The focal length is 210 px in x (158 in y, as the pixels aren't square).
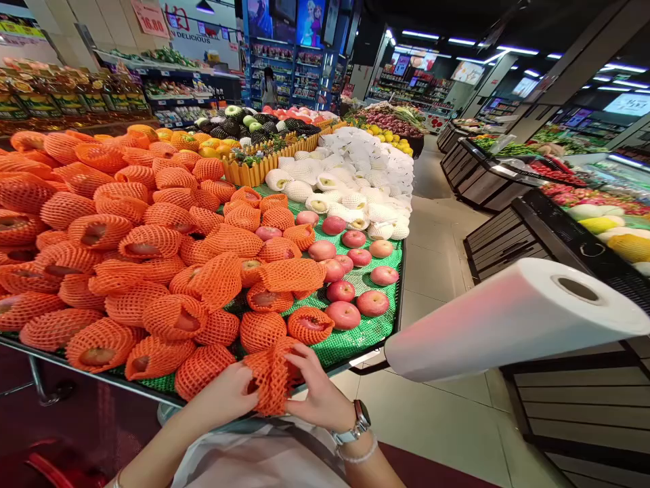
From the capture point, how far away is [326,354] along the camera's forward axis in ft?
1.516

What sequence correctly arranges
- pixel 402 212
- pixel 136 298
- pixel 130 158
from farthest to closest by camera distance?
pixel 402 212 > pixel 130 158 > pixel 136 298

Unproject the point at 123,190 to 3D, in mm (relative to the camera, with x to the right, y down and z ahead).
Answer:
(-488, -172, 509)

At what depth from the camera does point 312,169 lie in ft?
2.614

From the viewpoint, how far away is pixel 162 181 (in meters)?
0.569

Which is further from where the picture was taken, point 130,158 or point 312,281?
point 130,158

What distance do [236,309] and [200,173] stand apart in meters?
0.581

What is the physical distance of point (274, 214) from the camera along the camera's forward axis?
66.5cm

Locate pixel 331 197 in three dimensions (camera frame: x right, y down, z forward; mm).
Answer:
(26, -228, 804)

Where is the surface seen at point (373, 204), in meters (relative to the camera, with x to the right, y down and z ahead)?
(0.176, -0.191, 0.789)

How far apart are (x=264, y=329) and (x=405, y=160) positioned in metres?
1.732

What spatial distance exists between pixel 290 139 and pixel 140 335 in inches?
43.74

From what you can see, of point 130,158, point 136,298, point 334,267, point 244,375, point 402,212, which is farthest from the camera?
point 402,212

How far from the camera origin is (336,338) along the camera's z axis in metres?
0.494

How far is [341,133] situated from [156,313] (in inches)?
63.53

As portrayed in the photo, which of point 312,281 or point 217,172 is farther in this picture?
point 217,172

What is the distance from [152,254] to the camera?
420 mm

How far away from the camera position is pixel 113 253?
43.1 centimetres

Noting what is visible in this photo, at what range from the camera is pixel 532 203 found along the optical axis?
2194 mm

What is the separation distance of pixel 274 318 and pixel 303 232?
0.987ft

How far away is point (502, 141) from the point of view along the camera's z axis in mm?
3388

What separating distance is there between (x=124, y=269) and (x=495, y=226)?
10.312 ft

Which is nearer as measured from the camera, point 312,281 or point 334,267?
point 312,281
